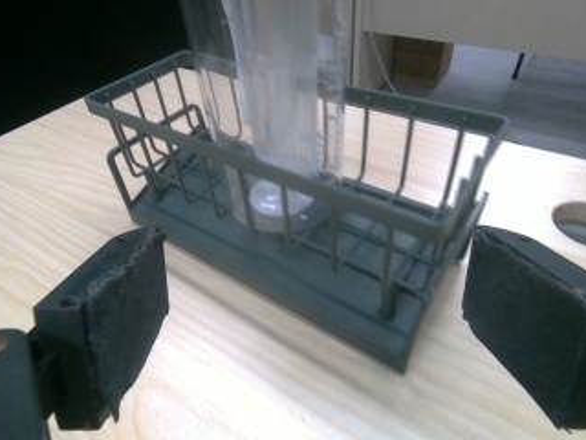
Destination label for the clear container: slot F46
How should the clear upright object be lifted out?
Grip it gently and lift straight up.

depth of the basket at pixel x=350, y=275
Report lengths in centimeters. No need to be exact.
23 centimetres.

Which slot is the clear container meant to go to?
Slot F46

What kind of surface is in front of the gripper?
It is a light tabletop with a wood-grain look.

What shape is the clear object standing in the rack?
It is a tall, upright cylinder.

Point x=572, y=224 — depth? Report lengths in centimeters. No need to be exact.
30 centimetres.

